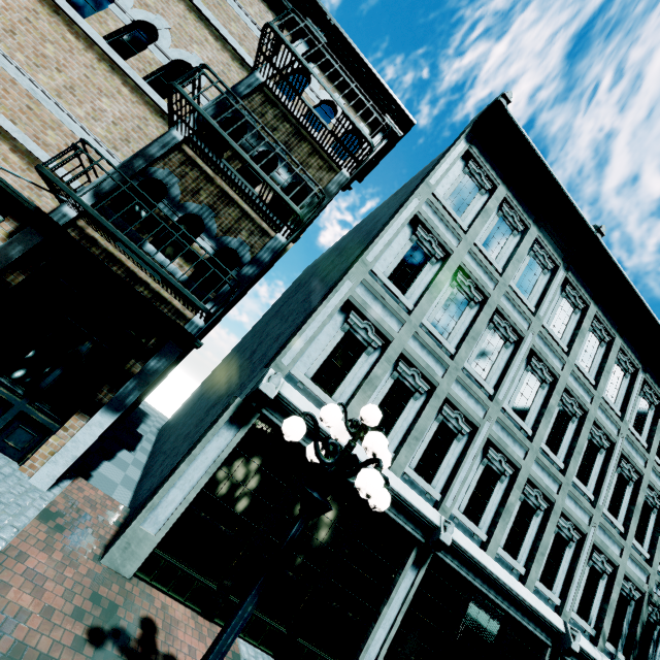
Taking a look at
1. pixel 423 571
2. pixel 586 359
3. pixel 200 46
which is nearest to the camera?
pixel 423 571

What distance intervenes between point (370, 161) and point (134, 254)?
25.0 feet

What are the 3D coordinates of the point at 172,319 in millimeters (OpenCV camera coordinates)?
(-3072, -211, 6445)

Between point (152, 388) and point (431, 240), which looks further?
point (152, 388)

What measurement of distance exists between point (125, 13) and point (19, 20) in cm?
190

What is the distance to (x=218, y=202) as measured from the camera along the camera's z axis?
7285 mm

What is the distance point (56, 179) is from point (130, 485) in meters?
7.42

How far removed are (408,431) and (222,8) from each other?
10.9 metres

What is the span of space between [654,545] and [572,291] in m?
8.62

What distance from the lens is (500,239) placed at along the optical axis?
9578mm

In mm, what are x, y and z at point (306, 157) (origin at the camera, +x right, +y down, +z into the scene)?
(-586, -4359, 8328)

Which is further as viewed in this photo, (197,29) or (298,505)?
(197,29)

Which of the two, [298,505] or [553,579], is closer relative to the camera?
[298,505]

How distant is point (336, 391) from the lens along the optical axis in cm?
688

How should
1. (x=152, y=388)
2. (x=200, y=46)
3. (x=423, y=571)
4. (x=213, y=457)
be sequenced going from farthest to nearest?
(x=152, y=388)
(x=200, y=46)
(x=423, y=571)
(x=213, y=457)

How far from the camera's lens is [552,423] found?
373 inches

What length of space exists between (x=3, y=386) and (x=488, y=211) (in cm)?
1142

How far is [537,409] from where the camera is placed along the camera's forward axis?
30.7ft

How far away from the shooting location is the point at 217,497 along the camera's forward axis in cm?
573

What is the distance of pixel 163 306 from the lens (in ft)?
21.6

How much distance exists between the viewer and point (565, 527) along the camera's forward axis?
9070 millimetres

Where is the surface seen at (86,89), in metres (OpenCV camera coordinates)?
(-4.80, -4.74, 6.50)

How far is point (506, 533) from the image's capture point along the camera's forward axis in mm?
8297
